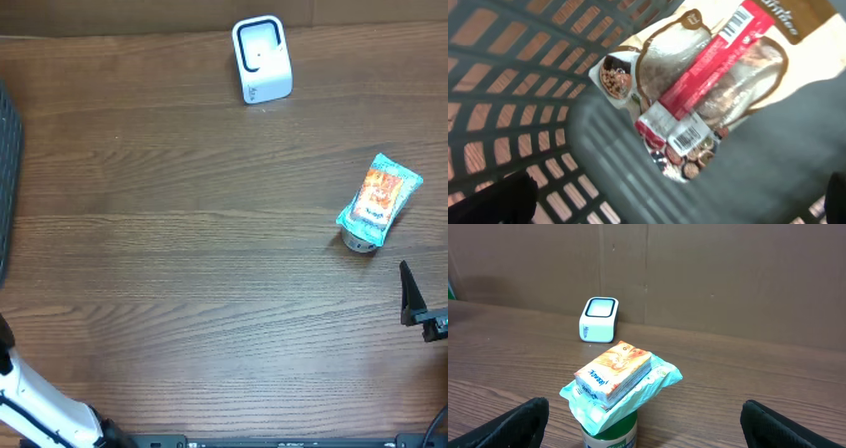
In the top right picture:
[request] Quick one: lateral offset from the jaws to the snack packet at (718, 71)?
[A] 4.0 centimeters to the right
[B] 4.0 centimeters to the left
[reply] A
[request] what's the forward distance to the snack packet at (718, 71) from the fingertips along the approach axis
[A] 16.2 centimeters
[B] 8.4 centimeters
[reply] A
